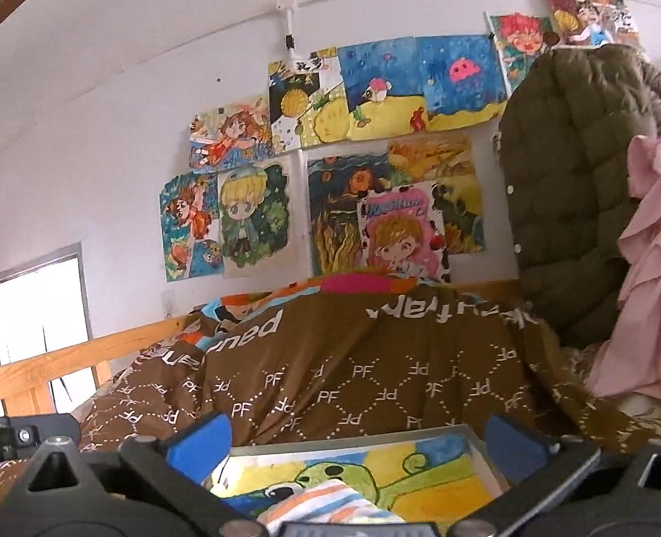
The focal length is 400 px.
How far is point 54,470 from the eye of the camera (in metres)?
0.064

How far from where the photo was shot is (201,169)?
133.6 centimetres

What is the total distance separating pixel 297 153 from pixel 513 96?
69.4cm

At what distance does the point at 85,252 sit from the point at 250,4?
1.217 m

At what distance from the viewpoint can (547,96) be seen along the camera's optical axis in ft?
2.328

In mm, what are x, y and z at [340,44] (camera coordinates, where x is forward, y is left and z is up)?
(1231, -21, 780)

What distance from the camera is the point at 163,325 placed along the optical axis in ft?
3.452

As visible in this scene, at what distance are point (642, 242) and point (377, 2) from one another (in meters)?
1.213

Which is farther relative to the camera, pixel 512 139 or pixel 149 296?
pixel 149 296

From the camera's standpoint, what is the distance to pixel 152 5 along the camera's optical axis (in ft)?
4.667

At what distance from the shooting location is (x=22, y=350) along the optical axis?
5.460ft

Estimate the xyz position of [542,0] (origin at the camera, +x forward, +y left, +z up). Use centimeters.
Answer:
(106.2, -73.5, 101.7)

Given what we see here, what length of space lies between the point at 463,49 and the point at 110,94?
144.9cm

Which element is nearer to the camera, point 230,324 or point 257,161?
point 230,324

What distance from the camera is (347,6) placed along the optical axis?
122.4 cm

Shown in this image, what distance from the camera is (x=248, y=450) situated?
1.707 ft

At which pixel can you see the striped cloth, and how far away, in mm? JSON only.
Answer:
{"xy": [327, 501], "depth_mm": 378}

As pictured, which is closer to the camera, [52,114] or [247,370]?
[247,370]
